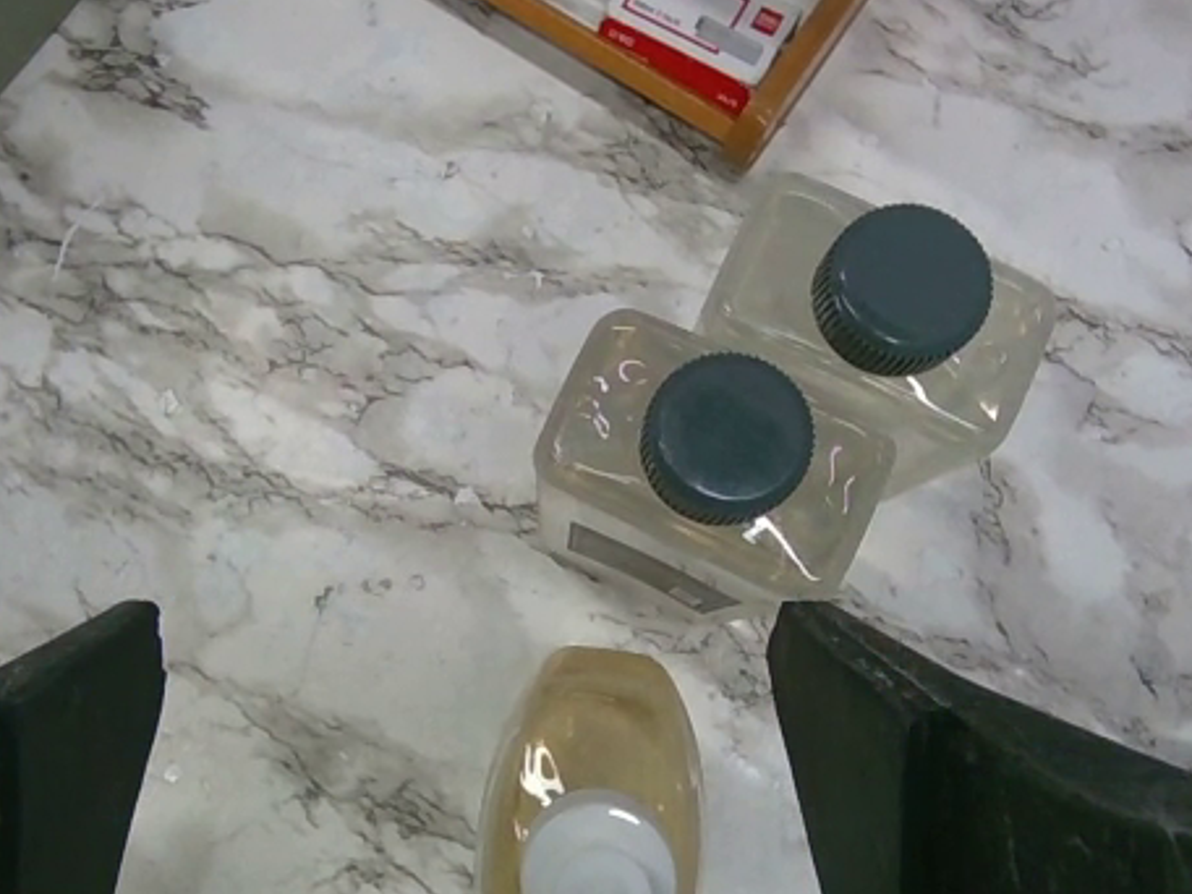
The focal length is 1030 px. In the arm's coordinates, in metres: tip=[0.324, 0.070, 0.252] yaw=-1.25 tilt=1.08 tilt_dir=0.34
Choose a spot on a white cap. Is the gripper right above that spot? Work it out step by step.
White cap: pixel (599, 877)
Spot straight below the gripper: (512, 665)
Error right in the image ≈ 0.021 m
Error up in the image ≈ -0.045 m
Image right, in the arm's axes = (cos(yaw), sin(yaw)) = (cos(-1.25), sin(-1.25)) = (0.315, -0.949)
Image up, in the arm's axes = (-sin(yaw), cos(yaw)) = (0.949, 0.315)
Move = error right * image right + error up * image up = 0.021 * (0.315, -0.949) + (-0.045) * (0.949, 0.315) = (-0.036, -0.034) m
Goal = tip + move = (0.324, 0.070) + (-0.036, -0.034) = (0.288, 0.036) m
Length of the move = sqrt((-0.036)^2 + (-0.034)^2) = 0.050 m
Lined up (within 0.02 m)? 0.050 >= 0.02, so no
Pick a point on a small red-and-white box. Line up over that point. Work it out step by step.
Small red-and-white box: pixel (694, 22)
Spot straight below the gripper: (512, 665)
Error right in the image ≈ 0.075 m
Error up in the image ≈ 0.244 m
Image right, in the arm's axes = (cos(yaw), sin(yaw)) = (cos(-1.25), sin(-1.25)) = (0.315, -0.949)
Image up, in the arm's axes = (-sin(yaw), cos(yaw)) = (0.949, 0.315)
Move = error right * image right + error up * image up = 0.075 * (0.315, -0.949) + 0.244 * (0.949, 0.315) = (0.255, 0.006) m
Goal = tip + move = (0.324, 0.070) + (0.255, 0.006) = (0.579, 0.076) m
Length of the move = sqrt(0.255^2 + 0.006^2) = 0.255 m
Lined up before moving (within 0.02 m)? 0.255 >= 0.02, so no
